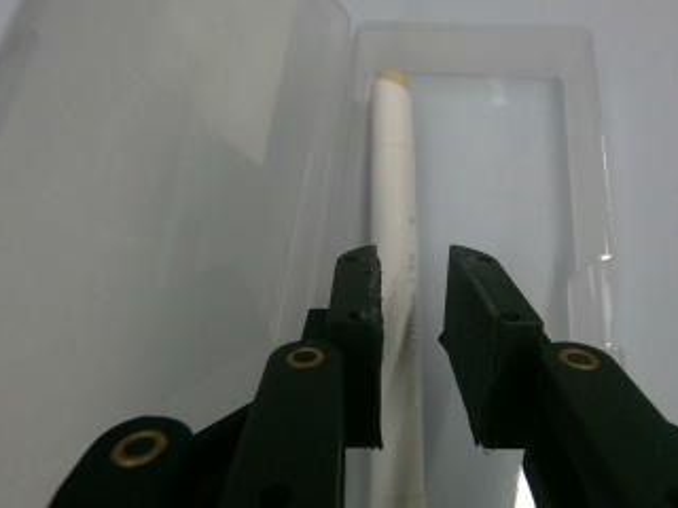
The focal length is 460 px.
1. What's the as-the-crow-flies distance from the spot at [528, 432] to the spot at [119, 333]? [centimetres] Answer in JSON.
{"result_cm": 11.6}
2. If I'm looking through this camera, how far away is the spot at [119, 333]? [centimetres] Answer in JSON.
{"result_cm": 13.9}
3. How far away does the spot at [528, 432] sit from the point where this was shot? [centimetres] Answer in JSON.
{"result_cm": 7.2}
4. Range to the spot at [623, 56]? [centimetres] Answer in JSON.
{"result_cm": 15.0}
